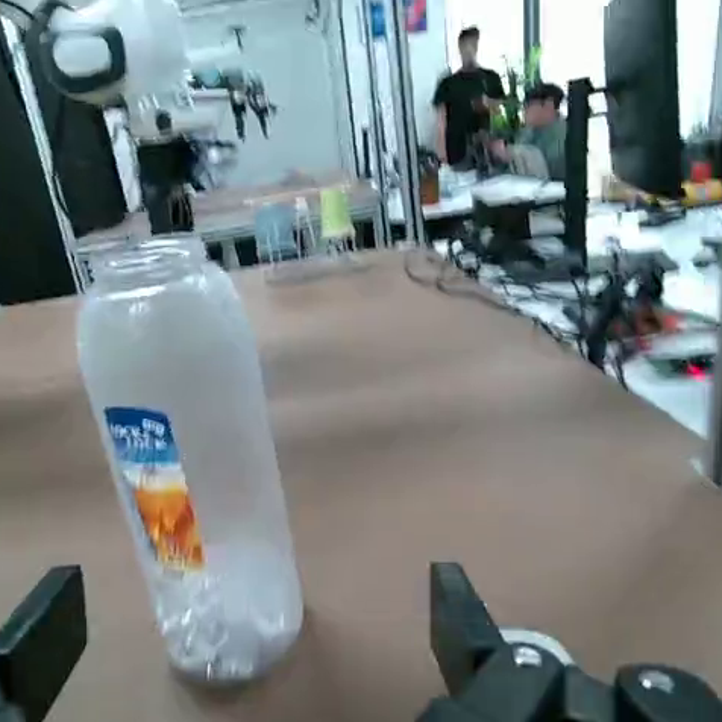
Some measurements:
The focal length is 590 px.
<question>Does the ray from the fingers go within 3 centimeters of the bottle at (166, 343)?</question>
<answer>nope</answer>
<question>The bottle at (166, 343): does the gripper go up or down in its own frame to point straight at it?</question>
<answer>up</answer>
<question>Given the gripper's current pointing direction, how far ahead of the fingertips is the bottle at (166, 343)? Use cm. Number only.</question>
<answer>11.7</answer>
